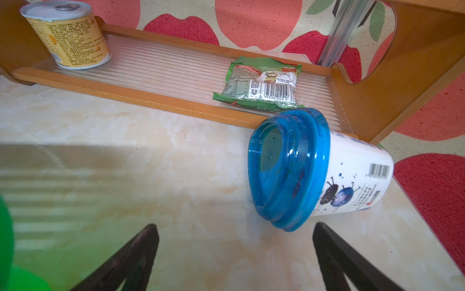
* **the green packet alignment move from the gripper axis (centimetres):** right: 3.9 / up: 5.5
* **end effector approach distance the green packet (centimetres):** 19.5
